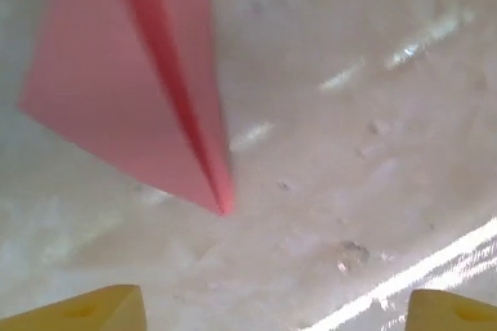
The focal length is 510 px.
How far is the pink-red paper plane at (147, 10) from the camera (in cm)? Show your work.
Physical span ~ 7.5 cm
Endpoints: (44, 21), (210, 4)
Span in the image = sqrt((210 - 44)**2 + (21 - 4)**2) = 167 px
Distance = focal length * physical span / span in the image = 510 * 7.5 / 167 = 22.9 cm
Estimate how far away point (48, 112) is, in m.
0.227
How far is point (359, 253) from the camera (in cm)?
22.2
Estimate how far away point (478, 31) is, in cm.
21.6
